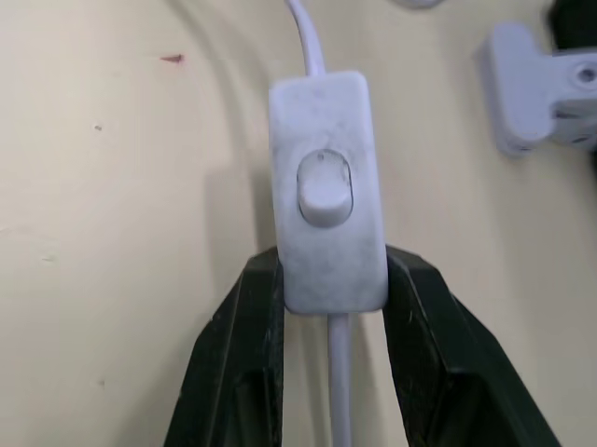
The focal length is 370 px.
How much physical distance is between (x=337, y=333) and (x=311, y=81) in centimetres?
6.0

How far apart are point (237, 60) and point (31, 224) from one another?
0.272ft

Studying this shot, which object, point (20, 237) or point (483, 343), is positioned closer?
point (483, 343)

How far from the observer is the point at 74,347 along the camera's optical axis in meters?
0.090

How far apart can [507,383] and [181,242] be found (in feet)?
0.277

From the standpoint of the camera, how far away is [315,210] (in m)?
0.079

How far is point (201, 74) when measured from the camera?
12.3 cm

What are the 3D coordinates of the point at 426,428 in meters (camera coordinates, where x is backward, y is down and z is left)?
(-0.065, 0.037, -0.024)

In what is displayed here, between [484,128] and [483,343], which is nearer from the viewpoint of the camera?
[483,343]

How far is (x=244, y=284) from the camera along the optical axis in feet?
0.249

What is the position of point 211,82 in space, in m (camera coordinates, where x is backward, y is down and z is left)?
(-0.123, -0.047, 0.028)

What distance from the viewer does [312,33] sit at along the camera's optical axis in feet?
0.348

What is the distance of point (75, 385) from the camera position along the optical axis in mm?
88

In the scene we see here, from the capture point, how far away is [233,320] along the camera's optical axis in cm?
6.8

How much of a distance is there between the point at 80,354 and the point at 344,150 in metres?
0.081

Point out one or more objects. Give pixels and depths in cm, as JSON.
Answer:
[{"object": "switch", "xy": [326, 191], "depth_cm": 8.0}]

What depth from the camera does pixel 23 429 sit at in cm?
8.2

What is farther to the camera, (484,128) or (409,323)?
(484,128)
